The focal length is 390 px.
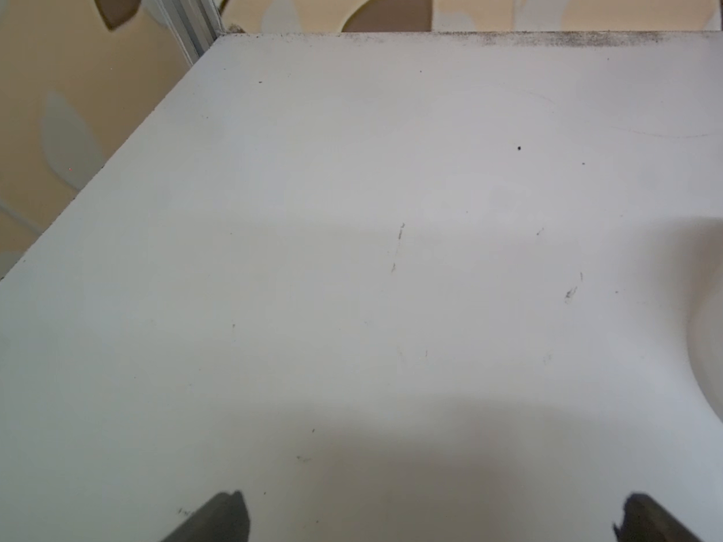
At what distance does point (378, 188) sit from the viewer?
250 mm

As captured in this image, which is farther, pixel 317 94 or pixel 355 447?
pixel 317 94

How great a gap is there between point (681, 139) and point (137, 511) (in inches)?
13.55

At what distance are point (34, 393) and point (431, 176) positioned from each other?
22.8 centimetres

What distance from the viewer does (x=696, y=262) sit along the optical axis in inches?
6.60

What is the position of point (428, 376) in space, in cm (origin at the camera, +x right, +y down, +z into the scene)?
(3.1, 4.4, 16.6)

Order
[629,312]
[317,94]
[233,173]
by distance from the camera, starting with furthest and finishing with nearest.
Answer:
[317,94] > [233,173] > [629,312]

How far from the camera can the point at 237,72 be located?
38.8 centimetres

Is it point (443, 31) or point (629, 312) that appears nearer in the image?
point (629, 312)

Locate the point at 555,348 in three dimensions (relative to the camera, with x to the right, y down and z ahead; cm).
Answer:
(8.7, 3.2, 15.9)

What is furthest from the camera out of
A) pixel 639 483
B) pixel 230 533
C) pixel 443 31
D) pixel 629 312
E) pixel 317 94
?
pixel 443 31

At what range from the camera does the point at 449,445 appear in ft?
0.481

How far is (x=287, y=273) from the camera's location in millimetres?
222

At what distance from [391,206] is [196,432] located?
0.147 m

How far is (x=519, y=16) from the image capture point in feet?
1.167

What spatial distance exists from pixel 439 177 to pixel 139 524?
21.5 cm

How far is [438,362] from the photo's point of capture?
169 mm

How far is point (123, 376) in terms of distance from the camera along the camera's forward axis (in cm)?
20.3

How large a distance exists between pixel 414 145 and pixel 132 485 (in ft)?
0.755

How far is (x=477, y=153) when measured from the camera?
0.252m

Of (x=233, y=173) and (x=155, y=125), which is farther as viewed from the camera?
(x=155, y=125)

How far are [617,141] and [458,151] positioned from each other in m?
0.105

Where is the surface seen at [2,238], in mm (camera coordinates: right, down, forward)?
(-231, -18, 305)
